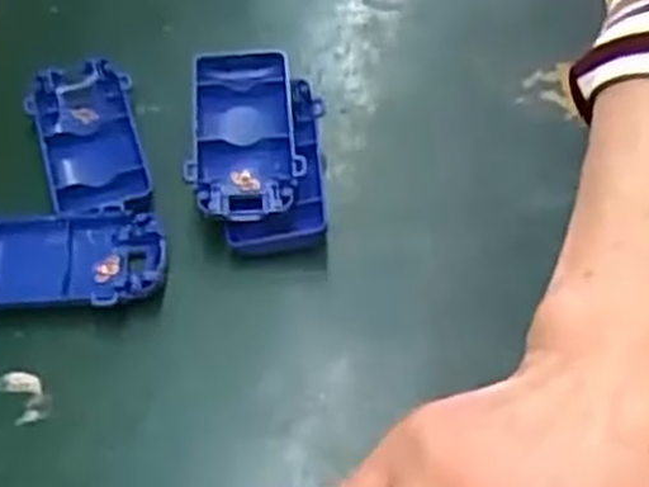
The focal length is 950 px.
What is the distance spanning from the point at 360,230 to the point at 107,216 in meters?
0.113

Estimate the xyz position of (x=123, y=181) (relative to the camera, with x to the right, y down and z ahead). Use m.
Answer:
(-0.093, -0.028, 0.436)

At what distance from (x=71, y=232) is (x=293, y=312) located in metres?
0.107

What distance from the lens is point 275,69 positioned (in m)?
0.460

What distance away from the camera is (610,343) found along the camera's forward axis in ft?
0.899

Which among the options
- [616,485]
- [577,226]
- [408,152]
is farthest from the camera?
[408,152]

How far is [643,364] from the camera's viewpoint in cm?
26.8

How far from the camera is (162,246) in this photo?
16.16 inches

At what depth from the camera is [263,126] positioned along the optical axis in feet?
1.438

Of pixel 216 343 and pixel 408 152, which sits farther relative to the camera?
pixel 408 152

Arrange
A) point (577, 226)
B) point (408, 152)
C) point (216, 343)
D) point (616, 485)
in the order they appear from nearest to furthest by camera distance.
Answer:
1. point (616, 485)
2. point (577, 226)
3. point (216, 343)
4. point (408, 152)

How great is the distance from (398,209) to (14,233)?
17.2cm

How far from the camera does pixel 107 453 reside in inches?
14.32

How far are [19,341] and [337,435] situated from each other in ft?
0.458

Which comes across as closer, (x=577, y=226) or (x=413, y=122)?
(x=577, y=226)

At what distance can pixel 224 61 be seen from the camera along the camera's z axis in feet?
1.513

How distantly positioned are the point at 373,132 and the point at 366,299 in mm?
97

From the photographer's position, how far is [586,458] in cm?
24.8

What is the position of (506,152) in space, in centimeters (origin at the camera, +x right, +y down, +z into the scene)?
(8.3, -4.1, 44.5)

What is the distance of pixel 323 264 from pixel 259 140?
67 millimetres

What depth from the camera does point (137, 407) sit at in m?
0.375

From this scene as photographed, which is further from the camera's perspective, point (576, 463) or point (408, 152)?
point (408, 152)

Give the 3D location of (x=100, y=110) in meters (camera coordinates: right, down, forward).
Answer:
(-0.111, -0.066, 0.469)
